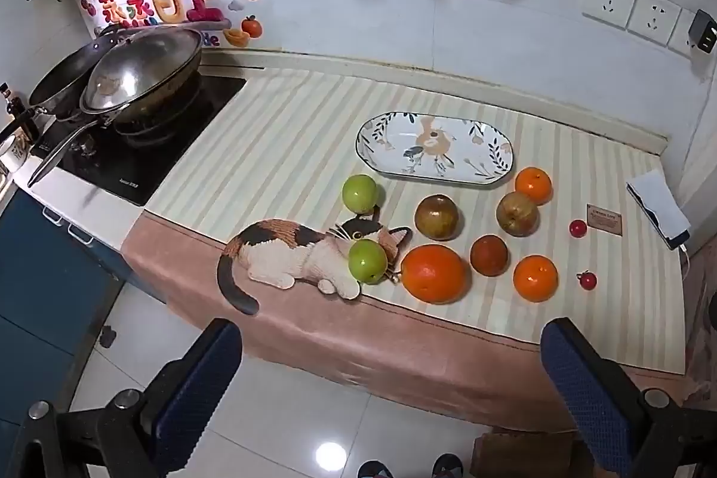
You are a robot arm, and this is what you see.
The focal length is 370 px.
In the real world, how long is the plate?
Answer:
28.2 centimeters, roughly.
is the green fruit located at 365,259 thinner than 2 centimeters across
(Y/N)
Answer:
N
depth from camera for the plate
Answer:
Roughly 65.6 centimeters from the viewpoint.
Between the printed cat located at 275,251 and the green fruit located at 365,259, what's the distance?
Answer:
15.4 centimeters or so.
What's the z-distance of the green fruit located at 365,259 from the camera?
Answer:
Its depth is about 48.6 centimeters.
